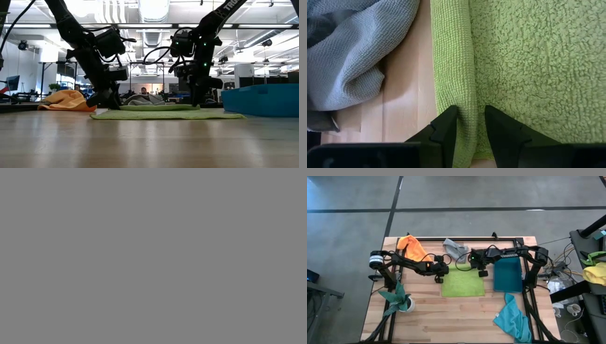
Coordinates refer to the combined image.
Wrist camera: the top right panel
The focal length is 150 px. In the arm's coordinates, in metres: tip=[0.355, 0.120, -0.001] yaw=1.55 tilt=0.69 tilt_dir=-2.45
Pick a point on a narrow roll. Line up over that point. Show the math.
Narrow roll: pixel (452, 66)
Going straight down, the gripper lands at: (471, 111)
Offset right in the picture ≈ -0.007 m
Offset up in the picture ≈ 0.031 m
Picture right, in the arm's axes = (cos(yaw), sin(yaw)) = (cos(1.55), sin(1.55)) = (0.021, 1.000)
Picture up, in the arm's axes = (-sin(yaw), cos(yaw)) = (-1.000, 0.021)
Move = offset right · picture right + offset up · picture up = -0.007 · (0.021, 1.000) + 0.031 · (-1.000, 0.021) = (-0.031, -0.006) m
New position = tip + move = (0.355, 0.120) + (-0.031, -0.006) = (0.324, 0.114) m
Length of the move = √((-0.031)² + (-0.006)²) = 0.032 m
Lined up before moving (within 0.02 m)? 0.032 ≥ 0.02, so no
